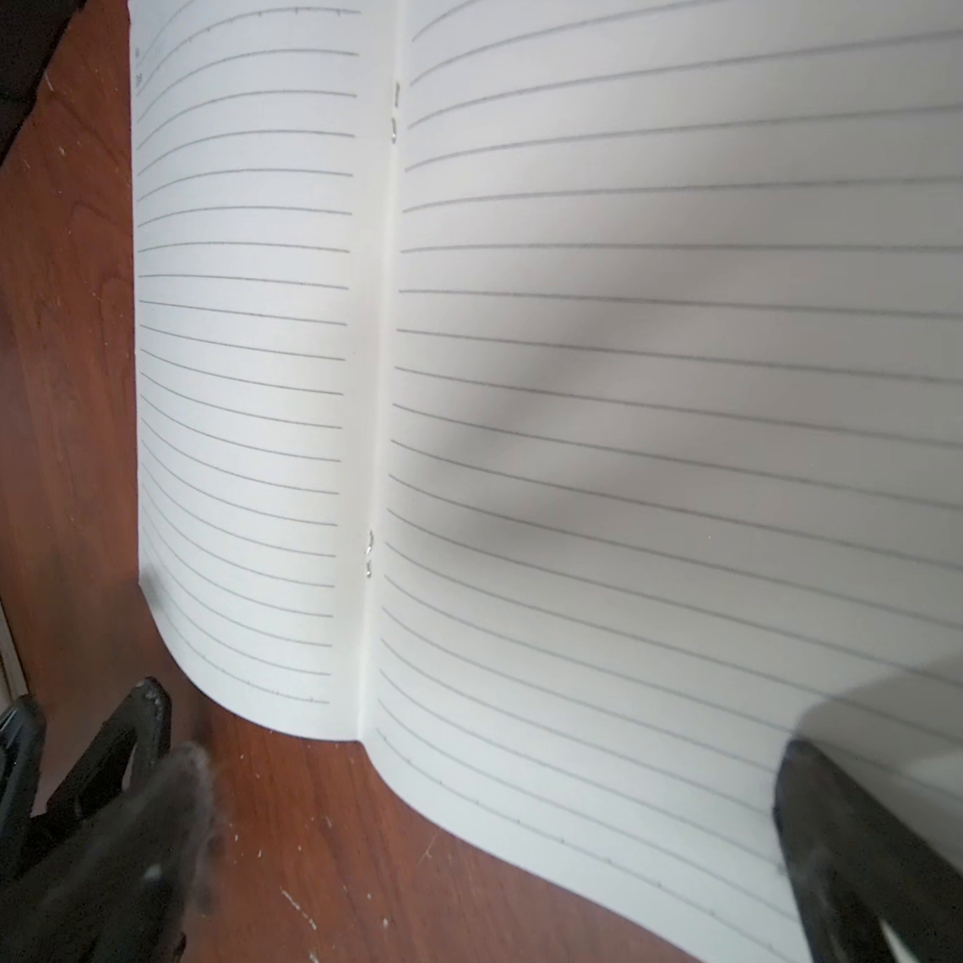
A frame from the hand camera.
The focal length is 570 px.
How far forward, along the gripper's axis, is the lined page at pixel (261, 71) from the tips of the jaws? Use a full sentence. The remaining forward travel before the fingers are even with the lined page at pixel (261, 71) is 10.5 centimeters.
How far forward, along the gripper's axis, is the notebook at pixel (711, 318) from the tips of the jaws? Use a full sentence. The remaining forward travel before the fingers are even with the notebook at pixel (711, 318) is 3.3 centimeters.
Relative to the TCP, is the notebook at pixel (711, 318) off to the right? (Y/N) Y
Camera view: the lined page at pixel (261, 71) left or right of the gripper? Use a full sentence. The lined page at pixel (261, 71) is positioned to the gripper's left.
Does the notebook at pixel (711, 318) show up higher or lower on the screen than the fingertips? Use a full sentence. In the photo, the notebook at pixel (711, 318) appears higher than the fingertips.
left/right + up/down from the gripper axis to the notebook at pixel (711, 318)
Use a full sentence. The sideways and vertical offset from the gripper's axis to the notebook at pixel (711, 318) is 3.6 centimeters to the right and 6.4 centimeters up.
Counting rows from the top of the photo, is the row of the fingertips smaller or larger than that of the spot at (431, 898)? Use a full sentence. The row number is smaller for the fingertips.
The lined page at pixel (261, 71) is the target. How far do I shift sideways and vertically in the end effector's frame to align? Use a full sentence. The in-plane displacement from the gripper axis to the lined page at pixel (261, 71) amounts to 6.0 centimeters to the left and 10.4 centimeters up.
